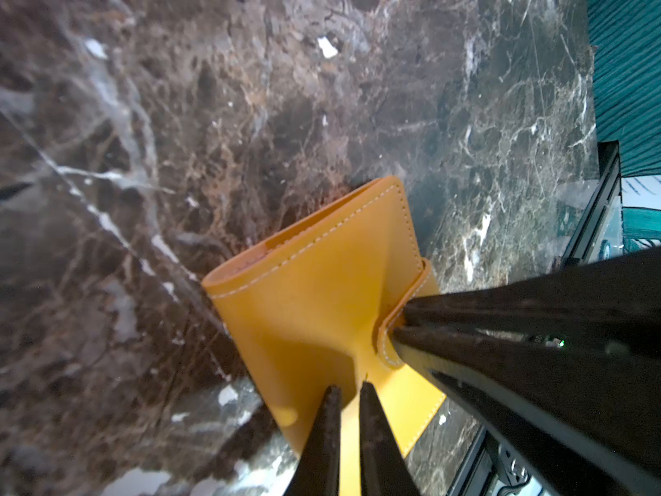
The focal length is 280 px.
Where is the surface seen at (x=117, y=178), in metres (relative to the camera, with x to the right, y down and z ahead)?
(-0.052, -0.016, 0.071)

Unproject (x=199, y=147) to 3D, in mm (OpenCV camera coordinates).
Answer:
(-36, -27, 80)

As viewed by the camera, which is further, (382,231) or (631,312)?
(382,231)

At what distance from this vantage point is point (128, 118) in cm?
7.1

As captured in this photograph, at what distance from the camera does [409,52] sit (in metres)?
0.12

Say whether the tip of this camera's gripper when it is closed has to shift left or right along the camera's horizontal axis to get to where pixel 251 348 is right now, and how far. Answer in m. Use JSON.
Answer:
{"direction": "left", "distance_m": 0.027}

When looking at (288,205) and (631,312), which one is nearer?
(631,312)

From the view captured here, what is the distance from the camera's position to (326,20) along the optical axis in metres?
0.10

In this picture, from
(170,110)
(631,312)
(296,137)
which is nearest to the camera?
(631,312)

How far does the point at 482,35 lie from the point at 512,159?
0.08m

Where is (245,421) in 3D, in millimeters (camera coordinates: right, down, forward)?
(-28, 53, 96)

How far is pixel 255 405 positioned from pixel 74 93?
0.307 feet

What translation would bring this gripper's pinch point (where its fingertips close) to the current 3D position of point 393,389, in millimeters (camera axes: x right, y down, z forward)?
(20, 4, 15)

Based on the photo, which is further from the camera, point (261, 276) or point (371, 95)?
point (371, 95)

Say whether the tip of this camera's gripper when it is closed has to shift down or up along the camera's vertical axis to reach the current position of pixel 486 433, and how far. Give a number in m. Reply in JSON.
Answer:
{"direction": "down", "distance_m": 0.074}

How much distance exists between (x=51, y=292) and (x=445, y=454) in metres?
0.20

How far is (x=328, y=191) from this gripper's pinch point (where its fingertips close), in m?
0.07

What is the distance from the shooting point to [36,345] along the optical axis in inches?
2.62

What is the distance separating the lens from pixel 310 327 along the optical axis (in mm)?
85

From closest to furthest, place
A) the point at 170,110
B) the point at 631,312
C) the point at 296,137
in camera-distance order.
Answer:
the point at 631,312
the point at 170,110
the point at 296,137

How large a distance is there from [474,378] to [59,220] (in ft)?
0.35

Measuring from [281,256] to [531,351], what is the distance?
0.213 feet

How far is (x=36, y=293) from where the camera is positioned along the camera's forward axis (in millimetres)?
66

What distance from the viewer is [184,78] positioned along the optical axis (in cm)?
7.6

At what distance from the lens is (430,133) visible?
0.441 feet

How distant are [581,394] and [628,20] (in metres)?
0.44

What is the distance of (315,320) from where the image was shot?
0.09m
